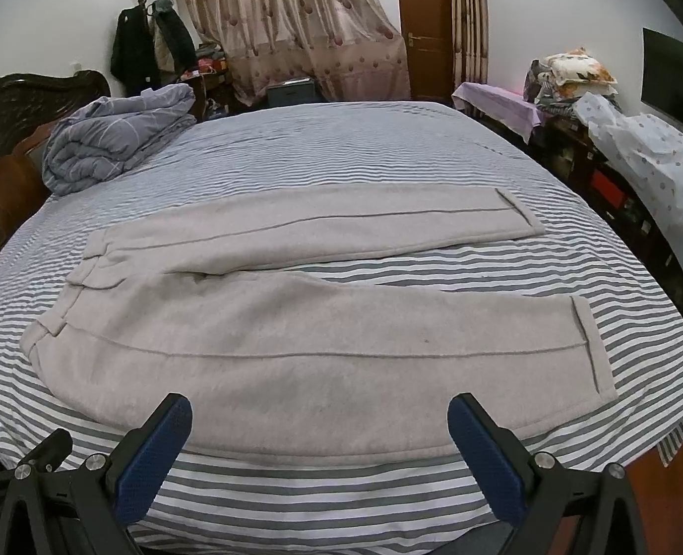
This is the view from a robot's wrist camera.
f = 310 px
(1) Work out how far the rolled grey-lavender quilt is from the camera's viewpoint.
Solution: 75.8 cm.
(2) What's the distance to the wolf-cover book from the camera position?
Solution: Not in frame.
